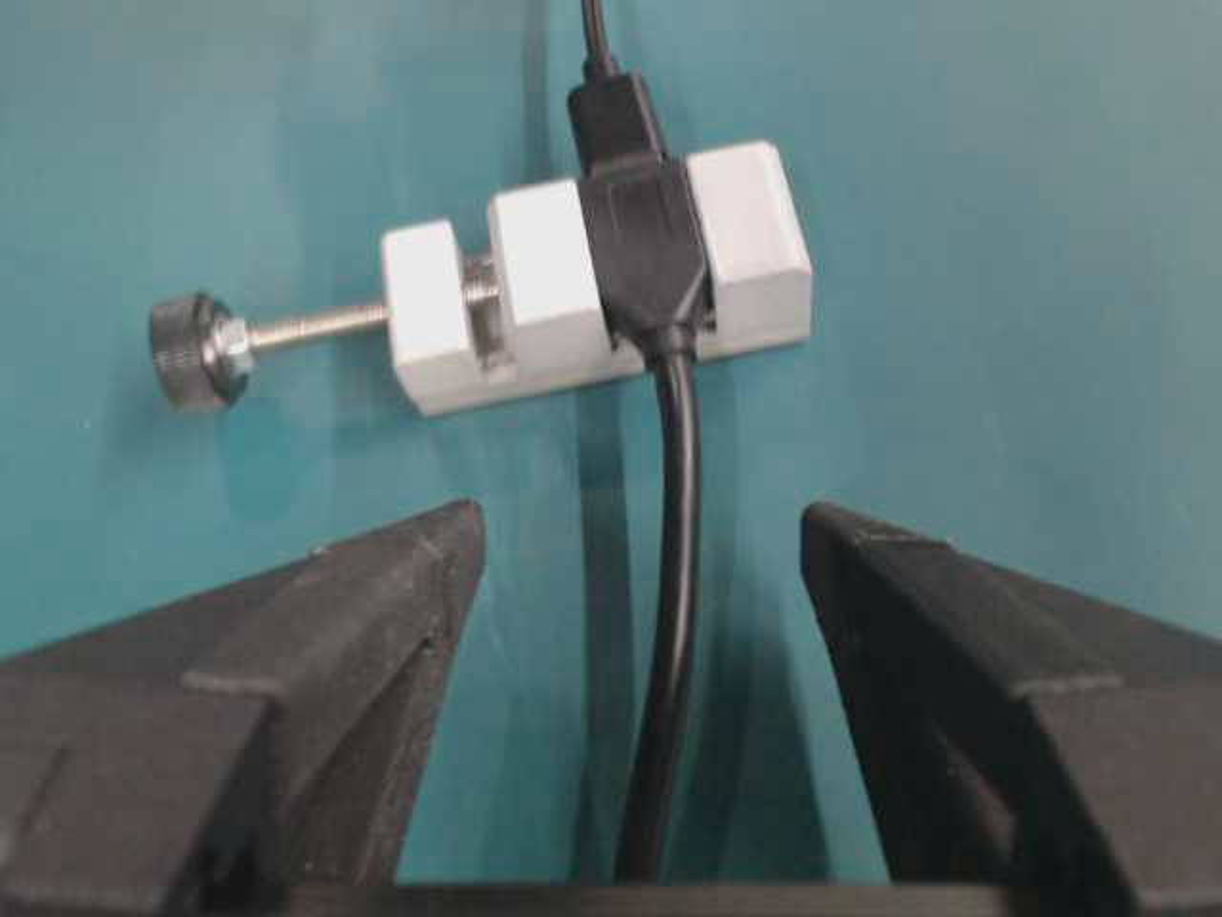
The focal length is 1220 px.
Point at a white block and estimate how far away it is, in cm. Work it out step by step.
Pixel: (760, 272)
Opposite edges: (746, 144), (757, 348)
Apparent size = sqrt((757 - 746)**2 + (348 - 144)**2) = 204 px
Real size ~ 2.9 cm
Distance from the camera = focal length * real size / apparent size = 1220 * 2.9 / 204 = 17.3 cm
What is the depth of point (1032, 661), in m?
0.09
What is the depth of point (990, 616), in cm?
9.5
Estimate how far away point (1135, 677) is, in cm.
8.1
